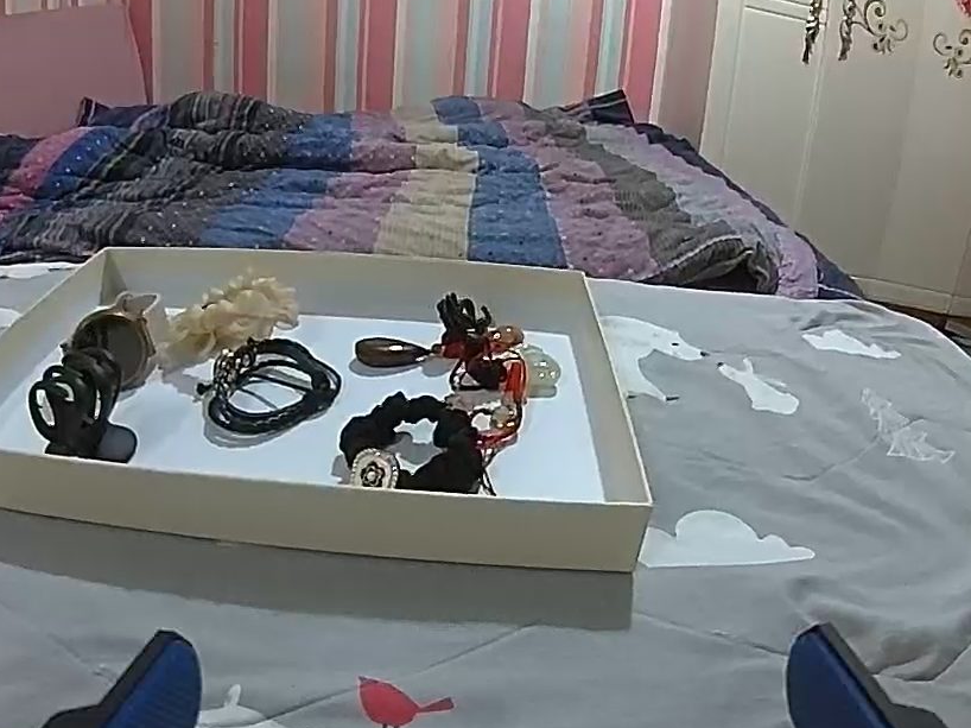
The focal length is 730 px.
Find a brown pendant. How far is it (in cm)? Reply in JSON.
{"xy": [393, 353], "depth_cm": 40.0}
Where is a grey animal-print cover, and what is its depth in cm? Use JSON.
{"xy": [844, 495], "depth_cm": 33.2}
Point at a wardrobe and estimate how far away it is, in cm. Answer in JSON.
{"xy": [880, 32], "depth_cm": 205.7}
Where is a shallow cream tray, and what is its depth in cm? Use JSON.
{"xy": [274, 513], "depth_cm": 26.3}
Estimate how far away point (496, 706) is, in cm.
22.2
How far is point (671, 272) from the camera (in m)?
1.189
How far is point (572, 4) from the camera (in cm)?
258.6
